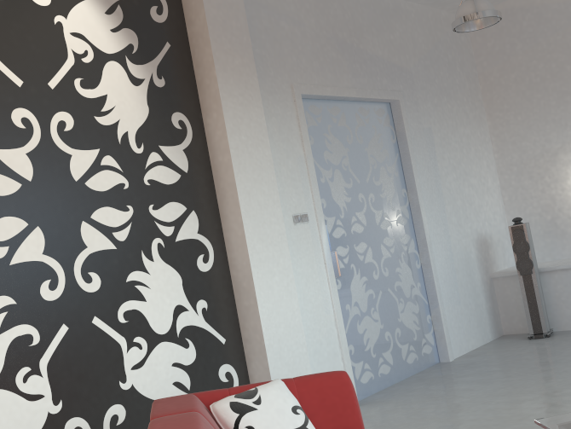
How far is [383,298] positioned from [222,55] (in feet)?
8.56

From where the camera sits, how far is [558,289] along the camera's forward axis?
24.2 ft

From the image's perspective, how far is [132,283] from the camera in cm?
449

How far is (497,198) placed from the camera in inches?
324

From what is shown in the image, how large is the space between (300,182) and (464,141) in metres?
2.78

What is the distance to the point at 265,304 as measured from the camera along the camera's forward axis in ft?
16.4

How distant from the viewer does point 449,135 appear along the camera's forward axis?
766cm

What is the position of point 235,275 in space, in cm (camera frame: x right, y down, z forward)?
(-33, 40, 506)

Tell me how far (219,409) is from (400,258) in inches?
150

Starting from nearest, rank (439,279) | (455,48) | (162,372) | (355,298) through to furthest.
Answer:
(162,372)
(355,298)
(439,279)
(455,48)

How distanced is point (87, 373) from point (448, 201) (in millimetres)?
4331

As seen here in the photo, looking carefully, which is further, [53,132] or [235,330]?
[235,330]

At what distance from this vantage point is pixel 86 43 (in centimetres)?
453

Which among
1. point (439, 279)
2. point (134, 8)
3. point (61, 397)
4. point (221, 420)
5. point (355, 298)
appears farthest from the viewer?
point (439, 279)

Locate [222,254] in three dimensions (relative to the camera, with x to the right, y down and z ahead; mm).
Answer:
(-422, 267, 5061)

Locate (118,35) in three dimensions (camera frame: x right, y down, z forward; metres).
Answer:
(-1.03, -1.11, 4.72)

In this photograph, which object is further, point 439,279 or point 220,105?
point 439,279

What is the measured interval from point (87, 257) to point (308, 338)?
6.28 ft

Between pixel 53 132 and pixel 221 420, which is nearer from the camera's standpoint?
pixel 221 420

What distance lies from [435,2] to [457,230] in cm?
236

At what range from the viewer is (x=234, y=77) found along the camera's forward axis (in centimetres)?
514

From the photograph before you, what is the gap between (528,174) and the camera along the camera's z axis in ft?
26.6

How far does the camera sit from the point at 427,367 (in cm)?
682
